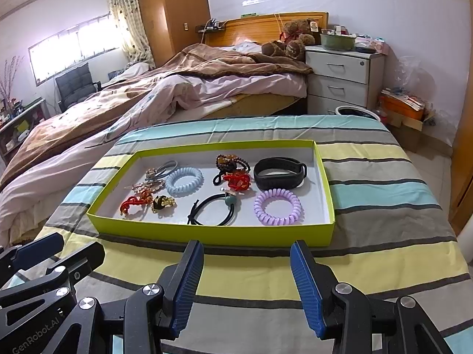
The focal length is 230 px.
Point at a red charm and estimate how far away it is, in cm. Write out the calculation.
Location: (239, 181)
Opposite edges: (228, 184), (250, 178)
Apparent span = √((250 - 228)² + (184 - 178)²) = 23 px
Actual span ≈ 2.9 cm
Distance = focal length × actual span / apparent span = 230 × 2.9 / 23 = 29.0 cm
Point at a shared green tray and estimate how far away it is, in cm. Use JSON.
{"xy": [166, 225], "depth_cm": 20.4}
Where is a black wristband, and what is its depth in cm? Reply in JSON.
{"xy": [290, 181], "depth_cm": 25.7}
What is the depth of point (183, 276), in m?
0.088
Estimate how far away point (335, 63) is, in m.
1.016
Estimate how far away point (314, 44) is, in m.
1.154
